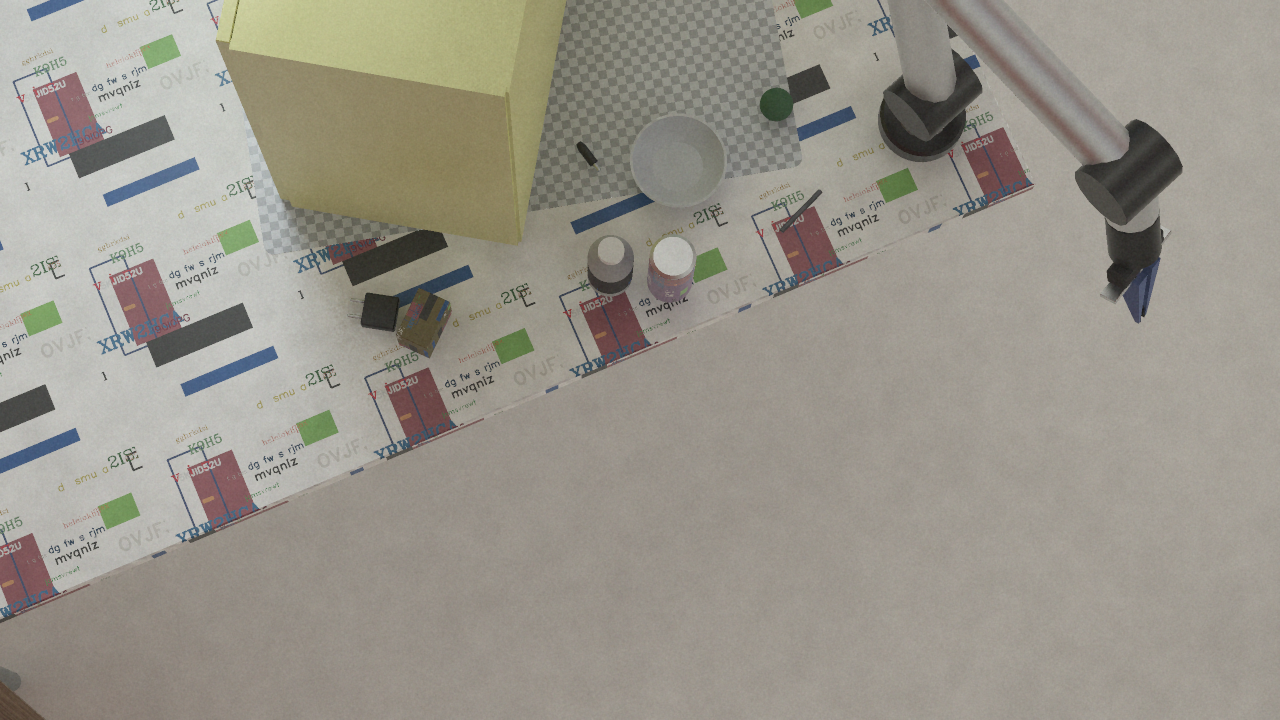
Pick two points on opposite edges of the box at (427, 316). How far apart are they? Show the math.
Physical size ~ 6.8 cm
Opposite edges: (411, 349), (437, 296)
Size in pixels = sqrt((437 - 411)**2 + (349 - 296)**2) = 59 px
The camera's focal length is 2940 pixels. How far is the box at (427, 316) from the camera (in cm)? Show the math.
Depth = focal length * physical size / size in pixels = 2940 * 6.8 / 59 = 338.8 cm
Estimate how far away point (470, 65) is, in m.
2.833
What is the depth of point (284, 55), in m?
2.831
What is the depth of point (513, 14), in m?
2.844
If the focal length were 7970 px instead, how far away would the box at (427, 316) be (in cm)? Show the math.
Depth = focal length * physical size / size in pixels = 7970 * 6.8 / 59 = 918.6 cm
